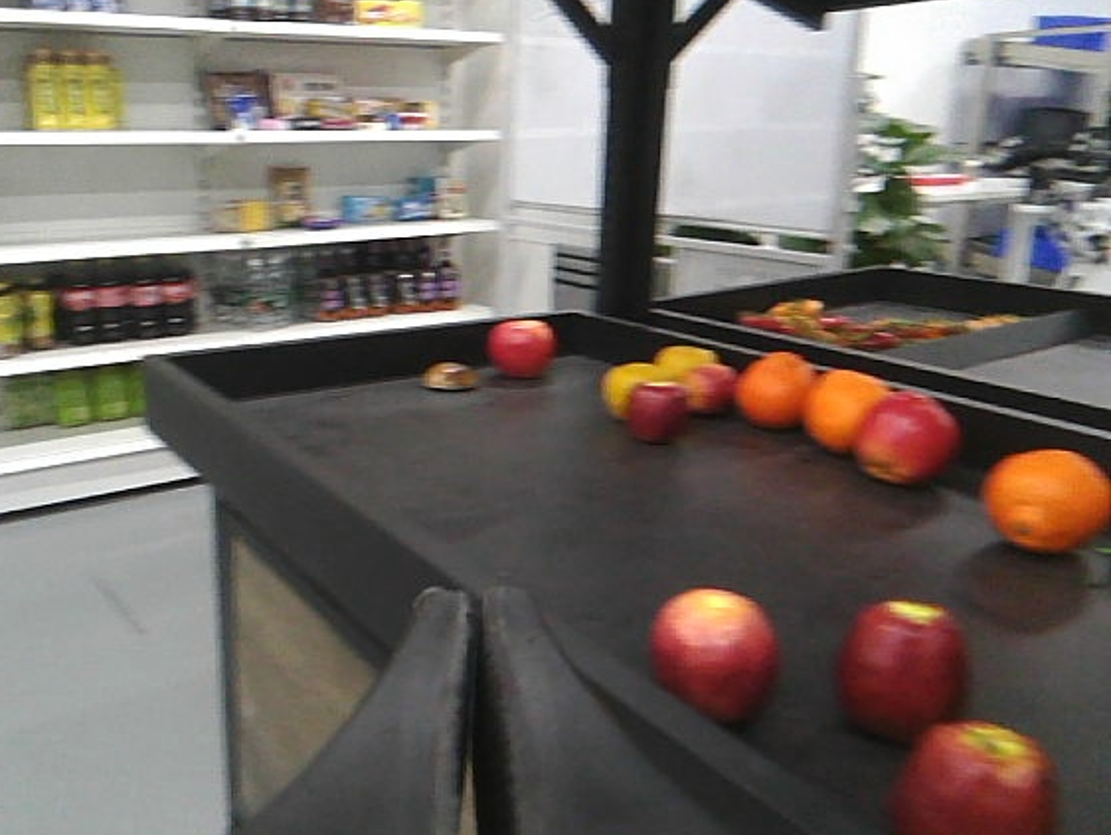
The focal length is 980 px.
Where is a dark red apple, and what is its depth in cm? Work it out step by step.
Location: (902, 657)
Endpoints: (892, 738), (911, 603)
Apparent span = √((911 − 892)² + (738 − 603)²) = 136 px
Real span ≈ 7.9 cm
Distance = focal length × real span ÷ apparent span = 980 × 7.9 ÷ 136 = 56.9 cm
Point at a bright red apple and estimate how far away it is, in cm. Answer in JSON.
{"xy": [973, 796], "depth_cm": 44.9}
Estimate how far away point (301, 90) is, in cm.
315.7
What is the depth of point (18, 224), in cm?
286.4
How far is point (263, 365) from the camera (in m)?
1.354
